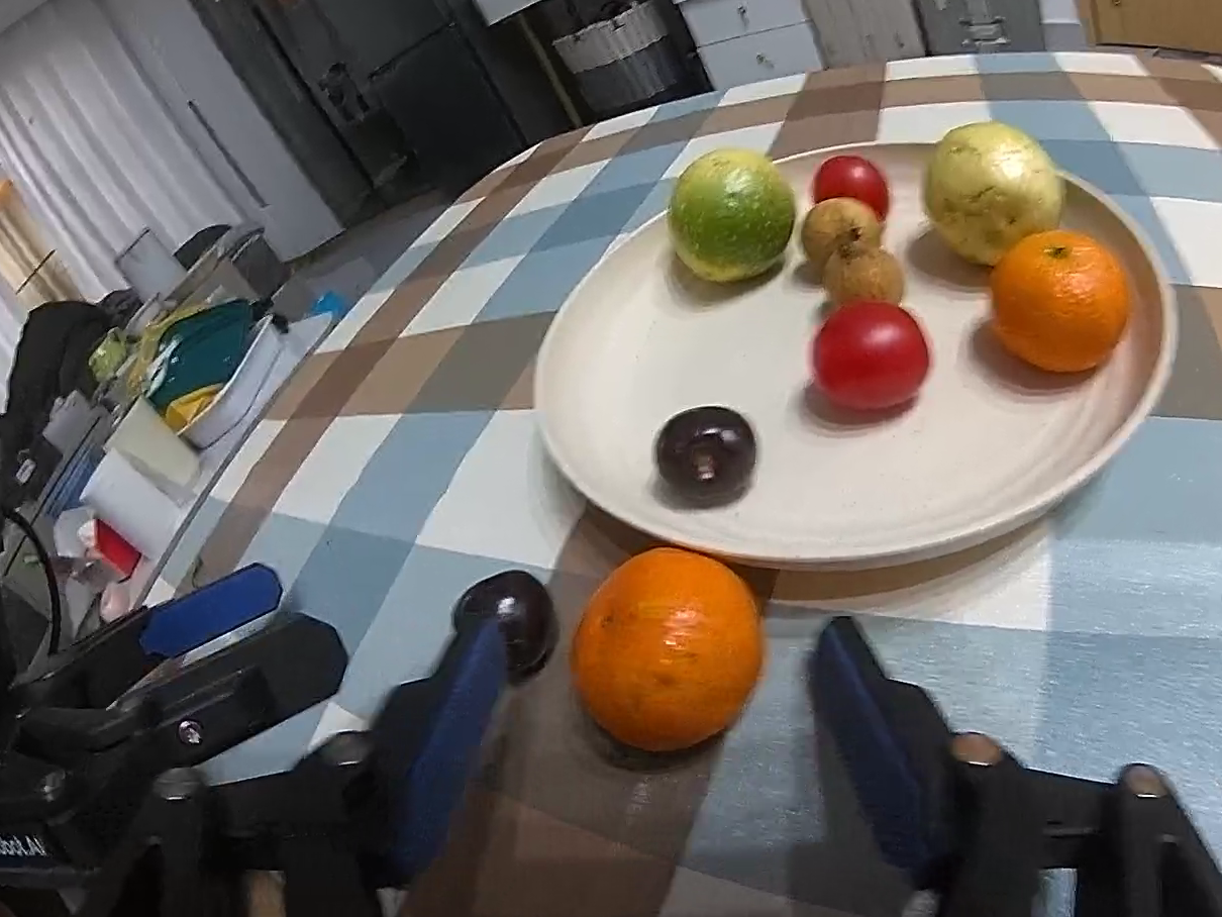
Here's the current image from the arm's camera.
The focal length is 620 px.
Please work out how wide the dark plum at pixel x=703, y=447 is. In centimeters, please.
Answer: roughly 2.5 cm
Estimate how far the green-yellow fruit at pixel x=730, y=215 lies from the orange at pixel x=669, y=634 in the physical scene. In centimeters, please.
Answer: roughly 14.8 cm
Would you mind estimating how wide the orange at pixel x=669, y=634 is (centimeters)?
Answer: roughly 3.6 cm
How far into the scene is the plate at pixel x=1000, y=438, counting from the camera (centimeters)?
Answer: roughly 14.0 cm
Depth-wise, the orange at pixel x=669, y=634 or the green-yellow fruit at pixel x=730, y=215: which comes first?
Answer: the orange
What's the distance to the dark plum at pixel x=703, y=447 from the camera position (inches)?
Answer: roughly 5.9 in
